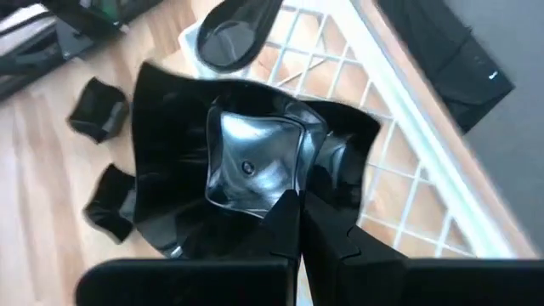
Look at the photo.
Q1. nearer the camera? the surface at <486, 143> or the glossy square-ish plate at <256, 166>
A1. The glossy square-ish plate at <256, 166>

Q2. Is it the teardrop at <234, 30> or the surface at <333, 66> that's closer to the camera?
A2. The teardrop at <234, 30>

Q3. I'd like to know the distance between the teardrop at <234, 30> and the glossy square-ish plate at <256, 166>.
A3. 14.2 cm

Q4. In terms of distance from the camera, by what margin does the surface at <92, 110> exceed the surface at <209, 125>?
A4. 28.1 cm

